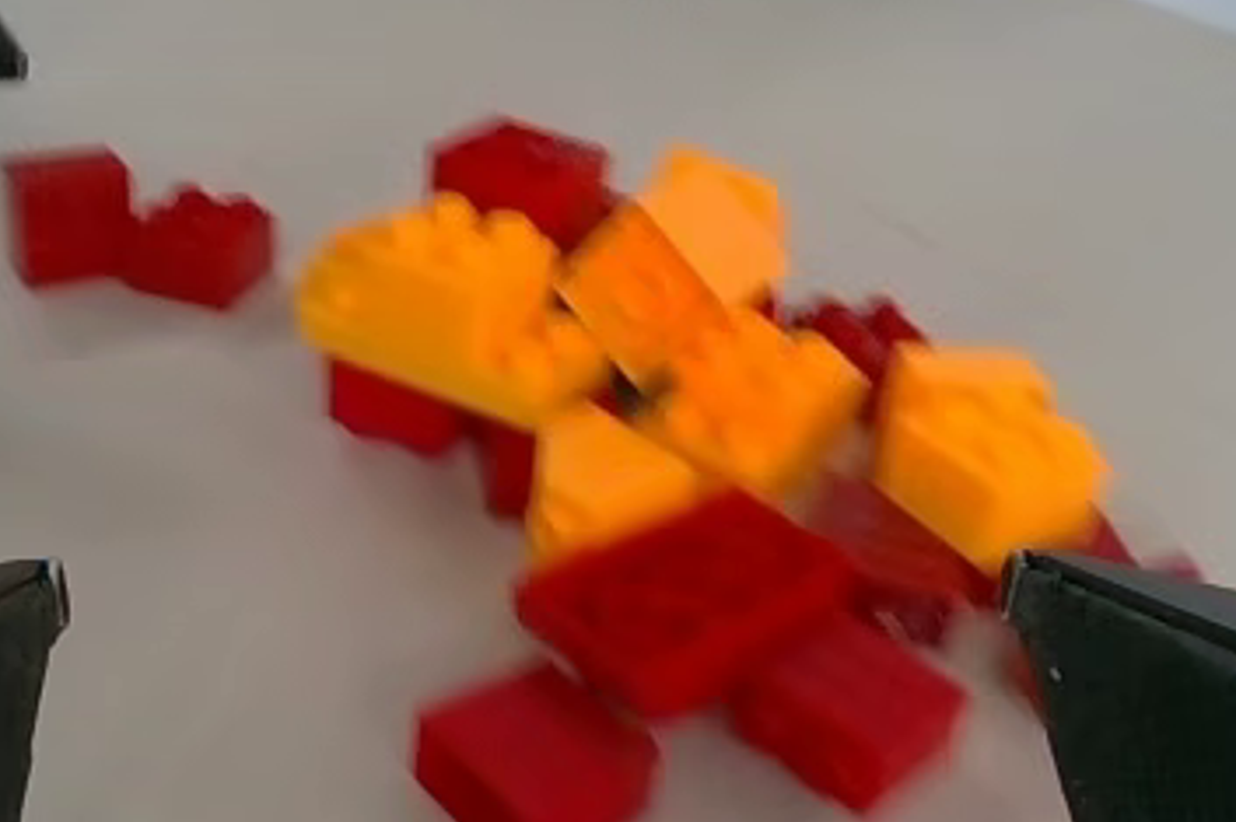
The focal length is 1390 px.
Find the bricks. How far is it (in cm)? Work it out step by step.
Position in the image: (709, 438)
Opposite edges: (686, 355), (833, 450)
Span in pixels = √((833 − 686)² + (450 − 355)²) = 175 px
Physical span ≈ 3.9 cm
Distance from the camera = focal length × physical span / span in pixels = 1390 × 3.9 / 175 = 31.0 cm
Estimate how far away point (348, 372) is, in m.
0.31
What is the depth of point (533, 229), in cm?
30.9
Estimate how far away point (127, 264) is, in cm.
37.0
